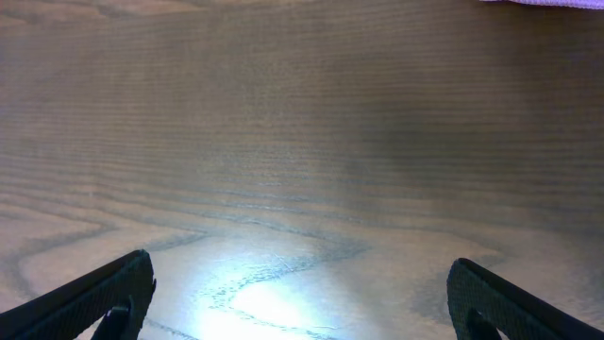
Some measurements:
[request] Identify whichever of pixel x=418, y=136 and pixel x=145, y=125 lies farther from the camera.
1) pixel x=418, y=136
2) pixel x=145, y=125
[reply] 2) pixel x=145, y=125
[request] depth of pixel x=411, y=276
1) 19.4cm
2) 9.6cm
[reply] 1) 19.4cm
[request] For pixel x=409, y=216 and pixel x=171, y=206, which is farther from the camera?
1) pixel x=171, y=206
2) pixel x=409, y=216
[reply] 1) pixel x=171, y=206
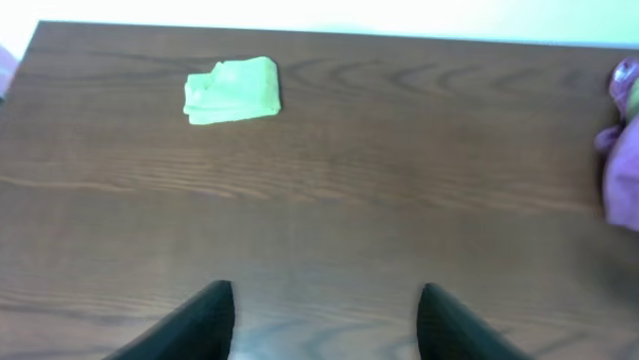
[request] Identify whichever of pixel x=157, y=36 and pixel x=3, y=338 lies farther from the camera.
1) pixel x=3, y=338
2) pixel x=157, y=36
[reply] 2) pixel x=157, y=36
[request] depth of pixel x=349, y=57
1) 118.9cm
2) 67.0cm
3) 37.8cm
4) 210.7cm
[reply] 2) 67.0cm
[request] For pixel x=466, y=167 and pixel x=581, y=49, which is farther from the camera?
1) pixel x=581, y=49
2) pixel x=466, y=167
[reply] 1) pixel x=581, y=49
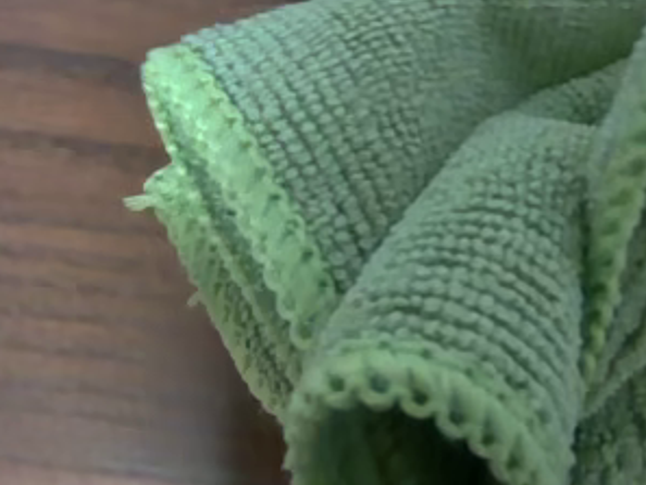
[request] depth of pixel x=85, y=175
1) 24.8cm
2) 13.6cm
3) 4.1cm
4) 7.5cm
[reply] 2) 13.6cm
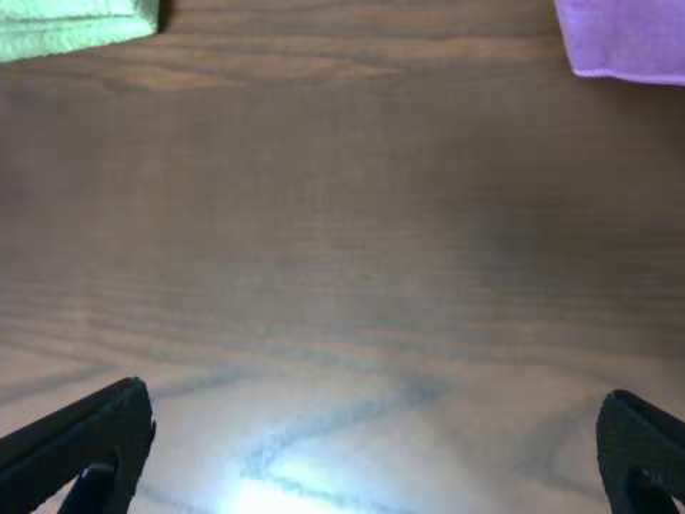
[request] depth of pixel x=310, y=190
1) 27.2cm
2) 14.7cm
[reply] 1) 27.2cm
